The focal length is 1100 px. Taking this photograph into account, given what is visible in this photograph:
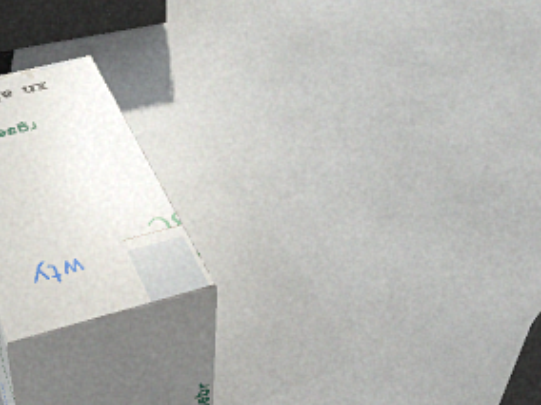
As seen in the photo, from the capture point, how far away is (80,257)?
353 mm

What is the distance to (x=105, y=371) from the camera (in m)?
0.354

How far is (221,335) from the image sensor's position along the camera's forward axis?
427mm

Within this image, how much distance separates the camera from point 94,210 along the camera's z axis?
36.9cm

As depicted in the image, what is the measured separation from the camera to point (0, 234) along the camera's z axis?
35.8 centimetres

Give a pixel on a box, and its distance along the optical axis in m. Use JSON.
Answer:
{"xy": [73, 263], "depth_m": 0.351}

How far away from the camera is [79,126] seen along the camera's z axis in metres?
0.401

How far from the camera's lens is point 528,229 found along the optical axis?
481mm
